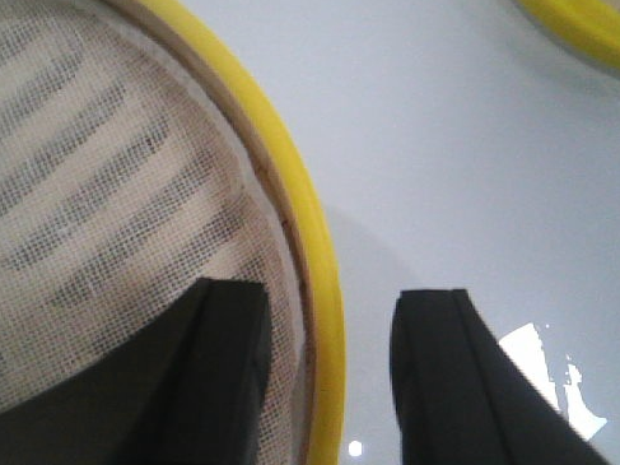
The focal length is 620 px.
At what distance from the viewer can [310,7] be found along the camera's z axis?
286 mm

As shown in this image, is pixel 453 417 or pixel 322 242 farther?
pixel 322 242

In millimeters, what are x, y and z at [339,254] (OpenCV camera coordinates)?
(13, 9, 270)

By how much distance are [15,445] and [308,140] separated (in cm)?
22.1

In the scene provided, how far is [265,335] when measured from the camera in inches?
3.97

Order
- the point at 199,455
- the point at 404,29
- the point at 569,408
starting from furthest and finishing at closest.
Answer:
the point at 404,29 > the point at 569,408 > the point at 199,455

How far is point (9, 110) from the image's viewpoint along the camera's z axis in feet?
0.566

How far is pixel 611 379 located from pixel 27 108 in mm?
250

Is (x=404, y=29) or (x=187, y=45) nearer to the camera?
(x=187, y=45)

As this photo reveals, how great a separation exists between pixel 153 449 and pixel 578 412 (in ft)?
0.792

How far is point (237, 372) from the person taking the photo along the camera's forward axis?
3.33 inches

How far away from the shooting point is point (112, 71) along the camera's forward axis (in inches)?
6.94

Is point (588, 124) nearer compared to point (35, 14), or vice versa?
point (35, 14)

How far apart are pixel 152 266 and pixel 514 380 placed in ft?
0.365

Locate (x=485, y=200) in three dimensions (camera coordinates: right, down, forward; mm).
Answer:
(80, -14, 280)

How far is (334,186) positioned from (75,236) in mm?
128

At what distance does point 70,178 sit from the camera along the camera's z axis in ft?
0.565

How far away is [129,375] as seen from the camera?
81mm

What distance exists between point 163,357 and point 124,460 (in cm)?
2.0

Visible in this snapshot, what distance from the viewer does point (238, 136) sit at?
0.180 meters

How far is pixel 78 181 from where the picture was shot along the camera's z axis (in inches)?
6.77

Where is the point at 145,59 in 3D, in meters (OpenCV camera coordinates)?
(-0.047, -0.049, 0.178)

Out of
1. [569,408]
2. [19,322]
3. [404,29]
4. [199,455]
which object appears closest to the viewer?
[199,455]
